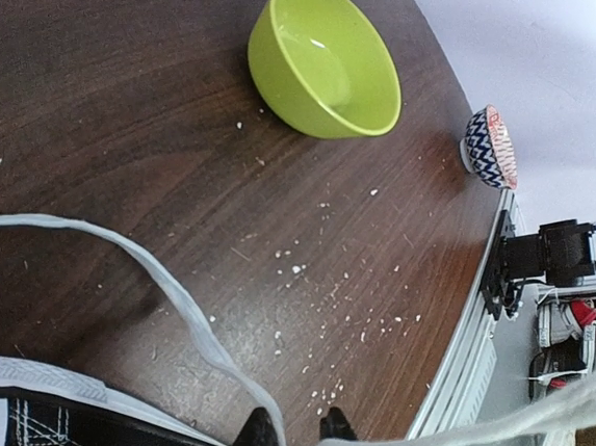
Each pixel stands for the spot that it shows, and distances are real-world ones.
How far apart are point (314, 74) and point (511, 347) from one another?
0.495 m

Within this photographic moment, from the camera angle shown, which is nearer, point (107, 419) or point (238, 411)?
point (107, 419)

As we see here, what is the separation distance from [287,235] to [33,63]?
6.61 inches

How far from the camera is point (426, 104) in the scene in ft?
1.262

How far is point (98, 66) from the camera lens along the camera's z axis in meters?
0.145

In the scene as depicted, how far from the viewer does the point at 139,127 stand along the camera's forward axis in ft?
0.514

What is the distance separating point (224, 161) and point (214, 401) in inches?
4.96

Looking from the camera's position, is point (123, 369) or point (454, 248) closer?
point (123, 369)

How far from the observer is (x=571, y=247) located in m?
0.348

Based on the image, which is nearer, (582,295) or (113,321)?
(113,321)

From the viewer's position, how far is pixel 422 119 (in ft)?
1.199

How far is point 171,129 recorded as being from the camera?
0.168 meters

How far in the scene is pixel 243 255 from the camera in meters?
0.184

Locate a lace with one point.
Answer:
(25,224)

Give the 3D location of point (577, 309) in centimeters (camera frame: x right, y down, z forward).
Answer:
(57.7, 16.8, 54.7)

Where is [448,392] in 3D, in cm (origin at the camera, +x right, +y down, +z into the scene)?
(15.7, 17.3, 30.9)

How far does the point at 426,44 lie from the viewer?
0.440 meters

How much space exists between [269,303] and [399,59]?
317 millimetres
